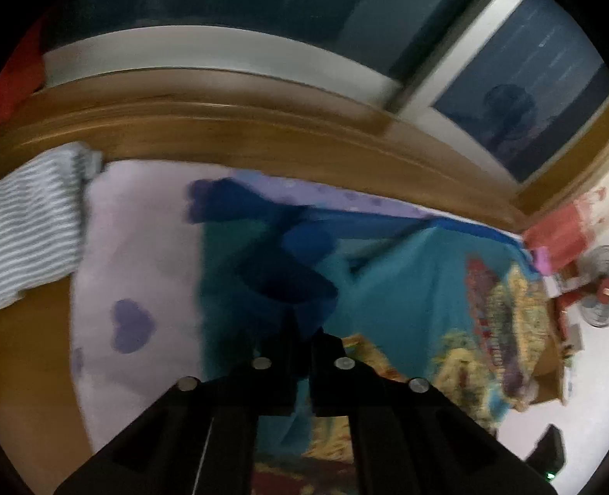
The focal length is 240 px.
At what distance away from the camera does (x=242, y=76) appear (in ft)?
0.680

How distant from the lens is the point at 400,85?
28.8 centimetres

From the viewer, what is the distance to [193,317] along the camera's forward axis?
153mm

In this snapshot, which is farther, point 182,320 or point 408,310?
point 408,310

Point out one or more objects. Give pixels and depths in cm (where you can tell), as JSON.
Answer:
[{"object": "wooden ledge", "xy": [266, 126], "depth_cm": 19.7}, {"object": "standing fan", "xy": [599, 300]}]

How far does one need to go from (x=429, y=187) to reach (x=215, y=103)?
0.321 m

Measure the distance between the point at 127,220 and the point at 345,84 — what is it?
0.316 metres

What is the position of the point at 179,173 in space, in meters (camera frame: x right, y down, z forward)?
(-0.111, -0.067, 0.183)

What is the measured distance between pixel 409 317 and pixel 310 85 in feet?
0.966

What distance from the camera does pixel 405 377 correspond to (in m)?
0.197

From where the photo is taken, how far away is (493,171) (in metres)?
0.486

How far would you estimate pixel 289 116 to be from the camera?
196 millimetres

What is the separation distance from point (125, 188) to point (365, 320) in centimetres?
24.6

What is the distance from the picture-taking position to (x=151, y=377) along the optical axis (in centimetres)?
12.2

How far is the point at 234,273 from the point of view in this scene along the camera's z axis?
0.171 m

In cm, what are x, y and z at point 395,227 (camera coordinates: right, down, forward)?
(11.6, -2.6, 28.8)

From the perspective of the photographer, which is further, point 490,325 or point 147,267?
point 490,325

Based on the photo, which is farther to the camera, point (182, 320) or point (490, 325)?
point (490, 325)
